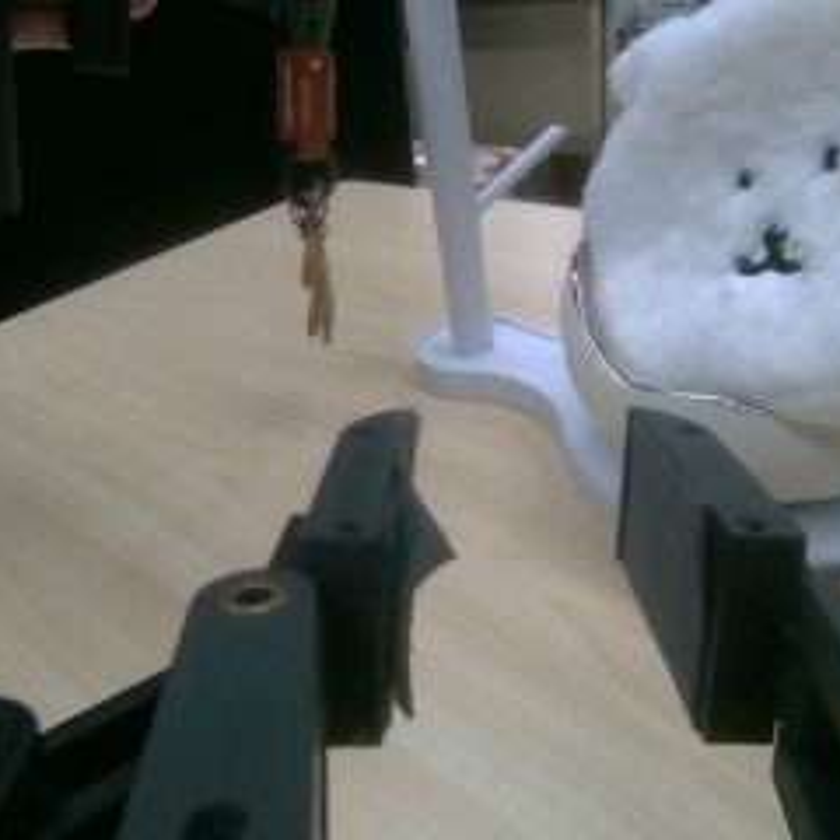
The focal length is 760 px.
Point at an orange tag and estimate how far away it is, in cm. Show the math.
Position in the image: (306, 64)
Opposite edges: (306, 50), (306, 159)
Apparent size = 159 - 50 = 109 px
Actual size ≈ 3.9 cm
Depth = focal length × actual size / apparent size = 760 × 3.9 / 109 = 27.2 cm
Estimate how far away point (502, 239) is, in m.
0.511
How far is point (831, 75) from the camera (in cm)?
19.8
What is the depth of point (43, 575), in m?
0.286
